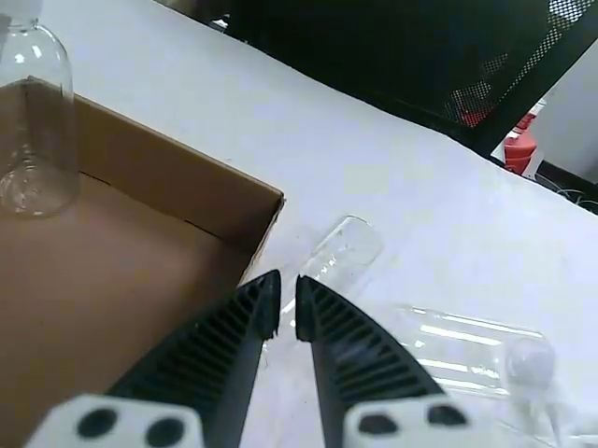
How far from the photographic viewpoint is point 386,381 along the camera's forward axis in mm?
88

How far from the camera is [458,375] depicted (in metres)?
0.239

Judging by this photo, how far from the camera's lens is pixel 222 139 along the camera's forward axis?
319 millimetres

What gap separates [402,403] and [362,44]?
485 mm

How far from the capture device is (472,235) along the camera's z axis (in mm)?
332

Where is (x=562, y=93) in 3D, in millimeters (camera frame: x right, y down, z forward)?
(955, -489, 1579)

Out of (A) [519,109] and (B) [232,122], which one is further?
(A) [519,109]

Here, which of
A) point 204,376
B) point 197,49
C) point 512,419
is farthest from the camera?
point 197,49

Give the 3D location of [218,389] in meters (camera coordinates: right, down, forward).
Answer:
(-0.018, 0.034, 0.087)

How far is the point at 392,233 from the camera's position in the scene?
0.305 meters

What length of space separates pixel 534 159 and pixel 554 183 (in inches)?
5.73

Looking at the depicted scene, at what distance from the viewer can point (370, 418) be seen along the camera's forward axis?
74mm

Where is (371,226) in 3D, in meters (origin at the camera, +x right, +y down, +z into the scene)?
(0.046, 0.001, 0.303)

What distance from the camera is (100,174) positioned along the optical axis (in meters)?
0.244

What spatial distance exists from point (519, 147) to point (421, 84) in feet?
2.707

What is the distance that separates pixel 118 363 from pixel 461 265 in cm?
22.9

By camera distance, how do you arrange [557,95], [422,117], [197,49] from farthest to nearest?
[557,95] → [422,117] → [197,49]

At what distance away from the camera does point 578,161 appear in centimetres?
172.4

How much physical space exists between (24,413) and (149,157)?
12.9 centimetres

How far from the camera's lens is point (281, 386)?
203mm

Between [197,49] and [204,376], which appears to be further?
[197,49]
